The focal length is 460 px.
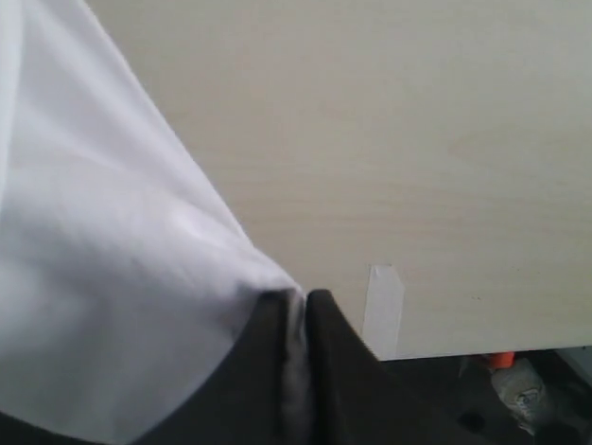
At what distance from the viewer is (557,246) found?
0.825ft

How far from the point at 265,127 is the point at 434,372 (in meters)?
0.168

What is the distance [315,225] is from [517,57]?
0.389 feet

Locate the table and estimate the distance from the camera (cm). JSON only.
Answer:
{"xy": [391, 136], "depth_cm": 20.9}

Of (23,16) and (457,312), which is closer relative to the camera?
(23,16)

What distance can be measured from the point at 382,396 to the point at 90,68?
0.517 ft

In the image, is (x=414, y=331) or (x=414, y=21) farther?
(x=414, y=331)

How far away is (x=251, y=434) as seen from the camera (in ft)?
0.207

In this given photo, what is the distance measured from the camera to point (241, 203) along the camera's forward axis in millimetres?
206

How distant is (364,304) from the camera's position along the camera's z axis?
0.239 meters

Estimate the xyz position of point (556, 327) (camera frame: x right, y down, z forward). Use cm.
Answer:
(14.8, 5.9, 27.2)

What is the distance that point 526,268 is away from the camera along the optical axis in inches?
9.93

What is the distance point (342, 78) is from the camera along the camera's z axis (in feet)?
0.639

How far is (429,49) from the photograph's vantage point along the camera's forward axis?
19.8 cm

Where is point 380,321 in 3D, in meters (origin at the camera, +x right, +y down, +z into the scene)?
(0.044, 0.051, 0.245)

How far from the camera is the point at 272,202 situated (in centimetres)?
20.9

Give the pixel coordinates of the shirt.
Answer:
(98,279)

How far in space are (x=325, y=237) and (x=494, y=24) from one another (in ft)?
0.391

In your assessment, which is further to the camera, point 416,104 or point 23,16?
point 416,104
